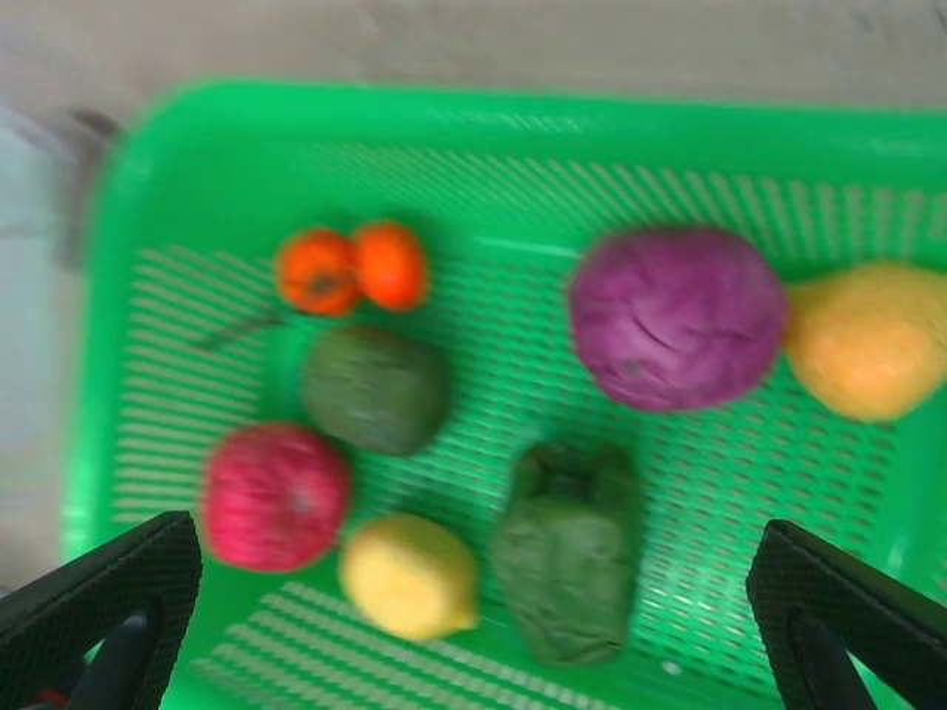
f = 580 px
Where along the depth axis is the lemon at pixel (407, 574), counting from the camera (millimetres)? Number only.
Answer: 255
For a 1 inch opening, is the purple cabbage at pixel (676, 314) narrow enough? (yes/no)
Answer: no
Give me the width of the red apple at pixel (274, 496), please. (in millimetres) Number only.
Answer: 67
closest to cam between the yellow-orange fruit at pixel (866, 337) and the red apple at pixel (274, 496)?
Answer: yellow-orange fruit
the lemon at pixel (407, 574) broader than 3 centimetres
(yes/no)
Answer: yes
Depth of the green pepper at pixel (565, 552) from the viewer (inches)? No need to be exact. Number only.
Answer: 8
